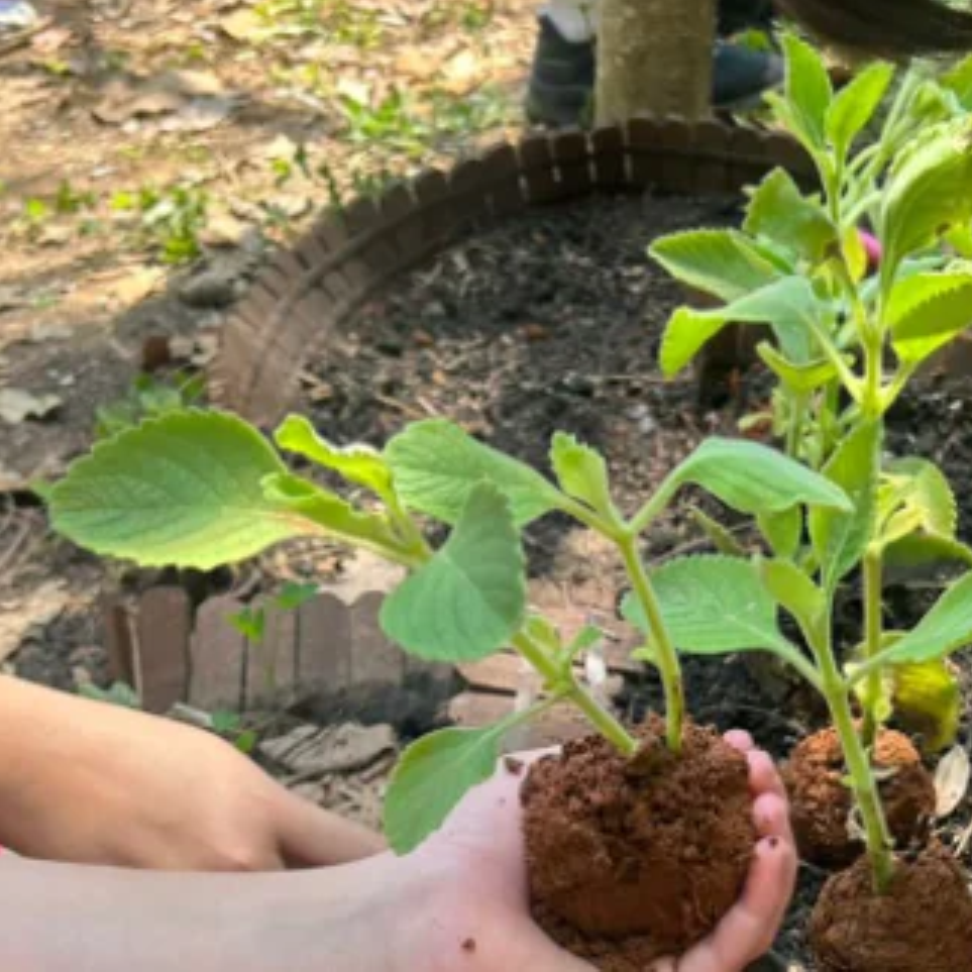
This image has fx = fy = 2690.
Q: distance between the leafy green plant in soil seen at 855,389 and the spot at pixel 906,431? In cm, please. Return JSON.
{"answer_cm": 42.3}

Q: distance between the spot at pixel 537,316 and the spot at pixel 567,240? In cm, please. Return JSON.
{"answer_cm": 10.6}

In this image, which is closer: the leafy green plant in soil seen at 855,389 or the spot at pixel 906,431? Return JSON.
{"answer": "leafy green plant in soil seen at 855,389"}

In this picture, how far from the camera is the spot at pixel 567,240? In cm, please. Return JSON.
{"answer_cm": 193.8}

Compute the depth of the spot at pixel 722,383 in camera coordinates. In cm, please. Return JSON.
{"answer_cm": 171.5}

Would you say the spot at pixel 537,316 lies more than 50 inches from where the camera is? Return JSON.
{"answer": true}

